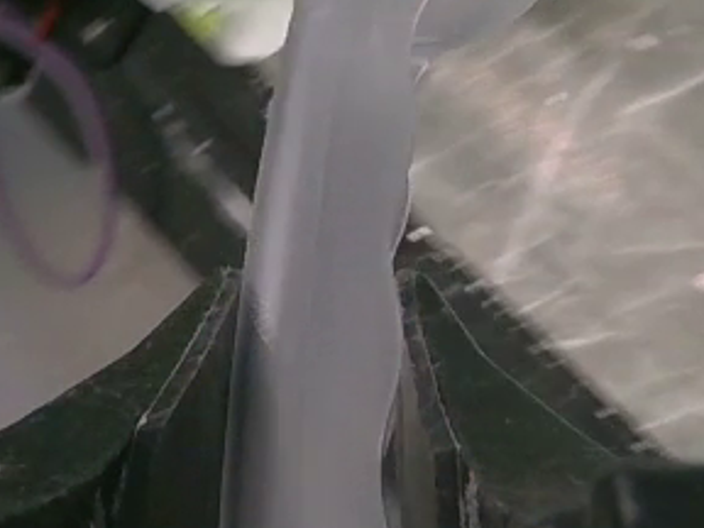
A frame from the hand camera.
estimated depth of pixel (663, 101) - 41 cm
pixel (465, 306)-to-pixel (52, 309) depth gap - 14 cm
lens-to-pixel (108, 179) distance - 58 cm
